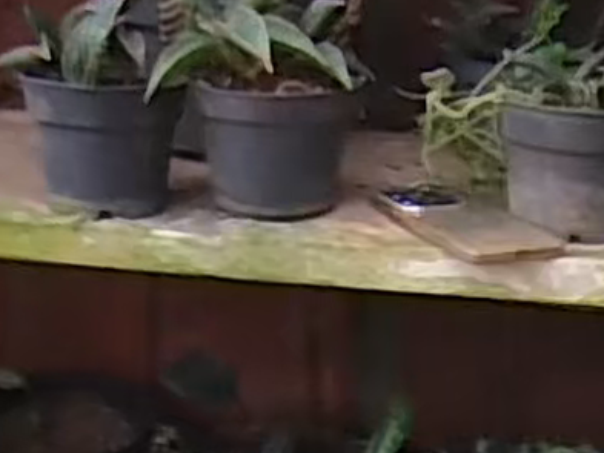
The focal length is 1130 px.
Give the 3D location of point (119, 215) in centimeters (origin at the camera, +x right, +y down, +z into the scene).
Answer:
(-13.1, -0.7, 82.7)

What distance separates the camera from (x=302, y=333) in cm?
137.1

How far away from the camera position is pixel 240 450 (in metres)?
1.16

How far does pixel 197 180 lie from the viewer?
879mm

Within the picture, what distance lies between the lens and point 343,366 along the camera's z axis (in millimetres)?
1400

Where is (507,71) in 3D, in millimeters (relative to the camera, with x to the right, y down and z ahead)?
(160, -119, 887)

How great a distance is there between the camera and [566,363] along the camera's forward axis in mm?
1328

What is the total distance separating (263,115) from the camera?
82.4cm

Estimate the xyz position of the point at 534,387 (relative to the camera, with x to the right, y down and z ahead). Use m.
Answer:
(0.276, 0.192, 1.325)

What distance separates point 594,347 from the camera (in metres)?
1.32

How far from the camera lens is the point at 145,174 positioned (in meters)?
0.82

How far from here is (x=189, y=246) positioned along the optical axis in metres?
0.83
